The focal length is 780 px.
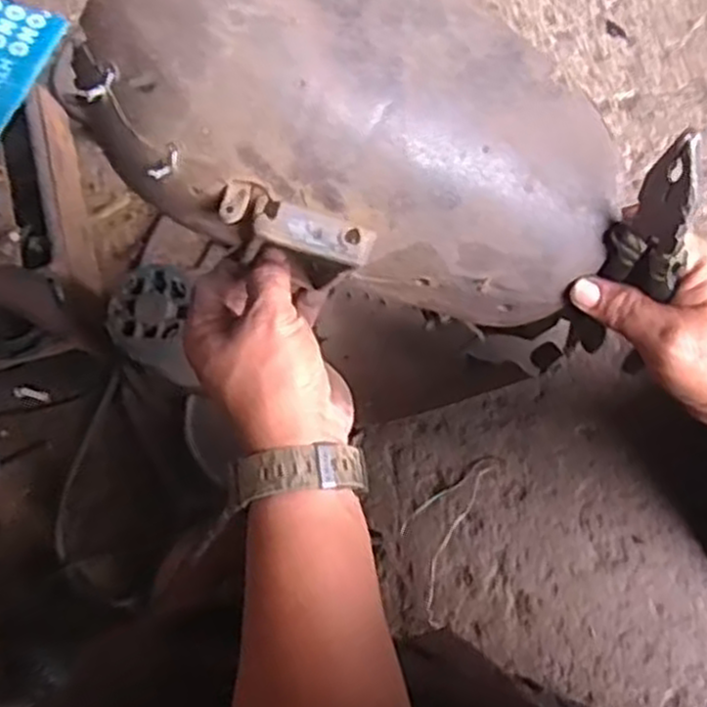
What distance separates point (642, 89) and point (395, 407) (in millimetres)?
519

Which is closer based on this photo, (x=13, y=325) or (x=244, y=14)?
(x=244, y=14)

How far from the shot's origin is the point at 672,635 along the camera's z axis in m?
0.781

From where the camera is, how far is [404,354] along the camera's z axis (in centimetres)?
89.6

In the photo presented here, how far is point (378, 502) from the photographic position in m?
0.876

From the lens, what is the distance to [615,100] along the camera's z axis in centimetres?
95.5

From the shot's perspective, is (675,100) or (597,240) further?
(675,100)

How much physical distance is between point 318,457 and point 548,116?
0.699 feet

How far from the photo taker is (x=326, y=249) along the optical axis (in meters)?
0.389

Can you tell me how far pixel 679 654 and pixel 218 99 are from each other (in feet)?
2.371

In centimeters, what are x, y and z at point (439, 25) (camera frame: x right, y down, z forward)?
(4.3, -15.7, 37.1)

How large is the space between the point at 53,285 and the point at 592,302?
656mm

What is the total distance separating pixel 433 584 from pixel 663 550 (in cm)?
25.4

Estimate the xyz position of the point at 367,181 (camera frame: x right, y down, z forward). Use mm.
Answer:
(9, -81, 370)

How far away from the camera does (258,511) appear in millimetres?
417

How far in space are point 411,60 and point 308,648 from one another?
282 millimetres

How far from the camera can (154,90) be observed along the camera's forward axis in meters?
0.360

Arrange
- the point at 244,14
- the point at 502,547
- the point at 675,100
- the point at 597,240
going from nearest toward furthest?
the point at 244,14
the point at 597,240
the point at 502,547
the point at 675,100

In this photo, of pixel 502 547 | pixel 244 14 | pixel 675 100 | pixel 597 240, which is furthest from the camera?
pixel 675 100

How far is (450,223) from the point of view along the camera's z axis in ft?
1.262

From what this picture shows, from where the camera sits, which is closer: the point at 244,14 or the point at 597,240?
the point at 244,14

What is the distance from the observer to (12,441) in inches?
37.95

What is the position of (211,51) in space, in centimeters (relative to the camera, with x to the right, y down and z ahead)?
(-5.7, -12.9, 34.9)
